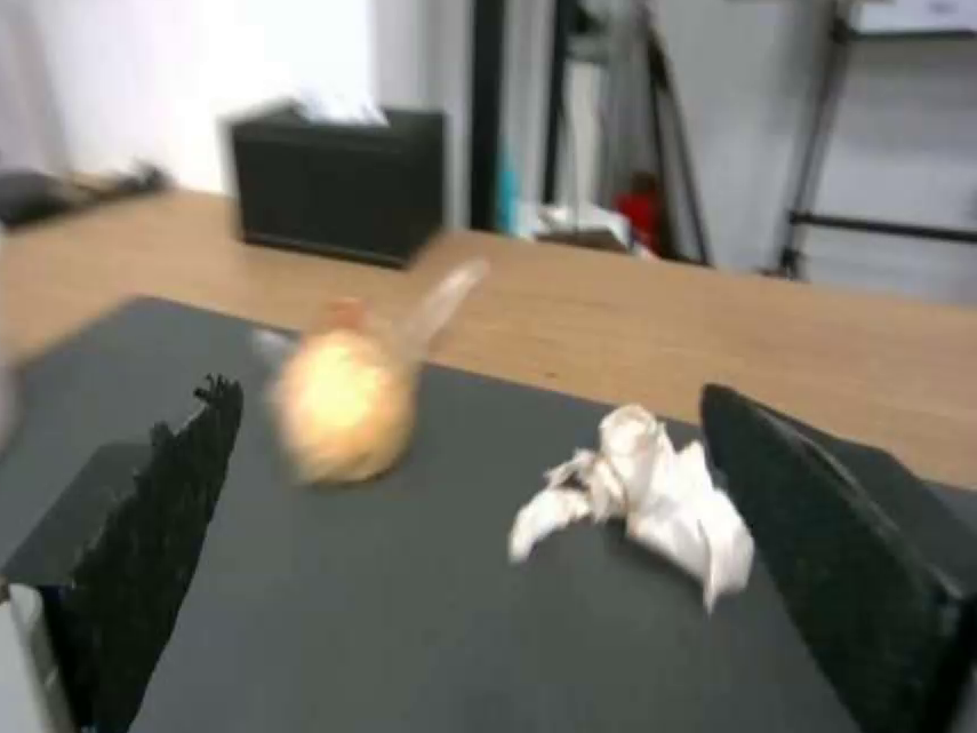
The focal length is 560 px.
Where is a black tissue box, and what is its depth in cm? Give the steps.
Position in the image: (335, 190)
Opposite edges: (237, 182), (443, 189)
Size in pixels = √((443 - 237)² + (189 - 182)²) = 206 px
Real size ≈ 22.3 cm
Distance from the camera = focal length · real size / size in pixels = 560 · 22.3 / 206 = 60.6 cm
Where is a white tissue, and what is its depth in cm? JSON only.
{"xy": [647, 484], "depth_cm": 27.1}
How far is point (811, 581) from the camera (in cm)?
9.0
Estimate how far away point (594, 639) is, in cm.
24.7
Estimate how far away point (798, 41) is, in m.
2.208
